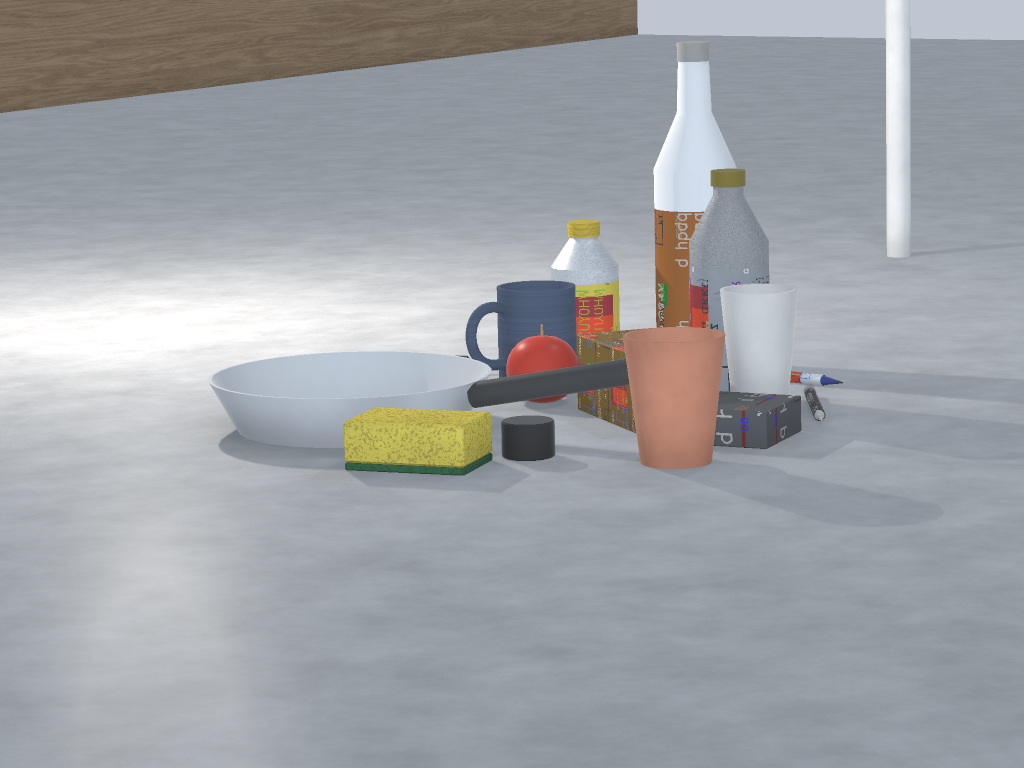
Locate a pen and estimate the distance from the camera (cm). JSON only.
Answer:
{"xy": [814, 403], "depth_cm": 264.6}

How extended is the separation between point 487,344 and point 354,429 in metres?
0.622

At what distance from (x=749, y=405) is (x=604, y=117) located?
3.042 metres

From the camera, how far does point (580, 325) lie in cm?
288.8

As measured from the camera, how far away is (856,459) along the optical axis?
2.454 meters

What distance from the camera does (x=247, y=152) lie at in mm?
5061

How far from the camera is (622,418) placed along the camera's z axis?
2.607 metres

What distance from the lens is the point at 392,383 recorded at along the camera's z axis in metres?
2.741

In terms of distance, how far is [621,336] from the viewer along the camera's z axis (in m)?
2.669

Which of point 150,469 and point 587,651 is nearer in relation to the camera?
point 587,651

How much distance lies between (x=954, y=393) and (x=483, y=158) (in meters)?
2.210

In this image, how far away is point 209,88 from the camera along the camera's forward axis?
6.439 meters

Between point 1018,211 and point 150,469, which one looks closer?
point 150,469

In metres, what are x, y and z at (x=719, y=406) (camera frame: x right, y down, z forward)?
(0.168, 0.018, 2.528)

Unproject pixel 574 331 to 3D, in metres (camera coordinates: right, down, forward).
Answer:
(0.056, -0.047, 2.817)

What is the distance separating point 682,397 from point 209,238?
163.2 centimetres

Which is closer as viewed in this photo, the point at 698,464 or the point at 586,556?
the point at 586,556

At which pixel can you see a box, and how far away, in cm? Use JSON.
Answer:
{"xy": [756, 419], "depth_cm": 250.2}

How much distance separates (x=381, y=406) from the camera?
99.74 inches
